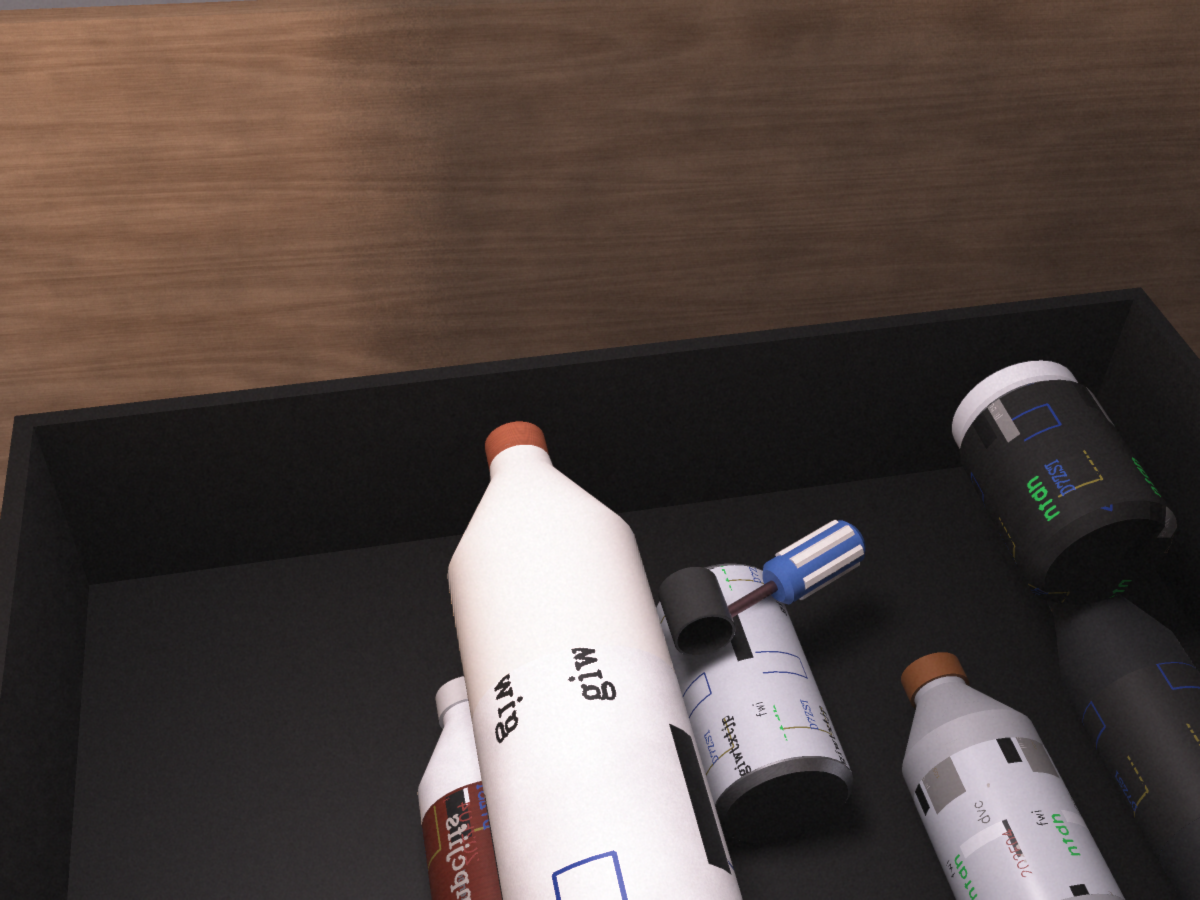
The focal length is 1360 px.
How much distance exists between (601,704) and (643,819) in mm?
50

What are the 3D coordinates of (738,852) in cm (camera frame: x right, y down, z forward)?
(6.4, 18.7, 63.2)

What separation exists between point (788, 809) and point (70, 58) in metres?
0.702

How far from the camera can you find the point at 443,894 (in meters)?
0.563

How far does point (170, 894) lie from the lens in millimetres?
608

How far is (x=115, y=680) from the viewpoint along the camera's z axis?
69.1 centimetres

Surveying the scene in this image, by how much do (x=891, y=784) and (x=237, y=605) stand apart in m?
0.351

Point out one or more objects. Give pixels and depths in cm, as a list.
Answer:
- can [761, 722]: 60.6 cm

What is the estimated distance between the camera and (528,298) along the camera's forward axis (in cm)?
113.9

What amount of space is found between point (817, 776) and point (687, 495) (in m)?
0.227

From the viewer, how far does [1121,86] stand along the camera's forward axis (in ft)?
3.548

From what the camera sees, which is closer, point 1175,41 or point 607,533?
point 607,533

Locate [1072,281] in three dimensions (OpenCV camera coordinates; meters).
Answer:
(0.423, -0.151, 1.218)

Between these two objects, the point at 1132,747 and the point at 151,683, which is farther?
the point at 151,683

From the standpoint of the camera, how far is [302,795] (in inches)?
25.44

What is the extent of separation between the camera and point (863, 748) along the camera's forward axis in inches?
26.56

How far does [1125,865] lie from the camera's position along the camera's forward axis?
633 mm
